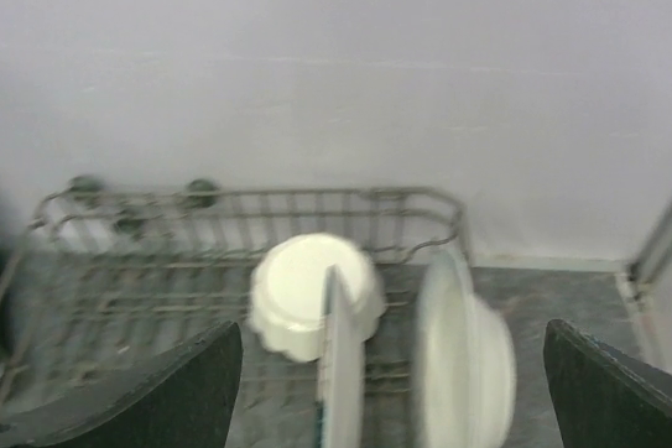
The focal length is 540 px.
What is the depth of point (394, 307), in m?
0.583
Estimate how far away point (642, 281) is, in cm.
64.1
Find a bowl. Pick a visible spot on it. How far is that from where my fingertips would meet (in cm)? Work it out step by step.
Where the fingertips would meet: at (392, 329), depth ≈ 15.0 cm
Bowl: at (286, 303), depth ≈ 51.7 cm
Ahead = object depth − fingertip depth = 51.7 − 15.0 = 36.7 cm
Right of the fingertips ≈ -10.6 cm
Down from the fingertips ≈ 1.7 cm
Total distance = √(ahead² + right² + down²) = √(36.7² + (-10.6)² + 1.7²) = 38.2 cm
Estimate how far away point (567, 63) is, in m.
0.450
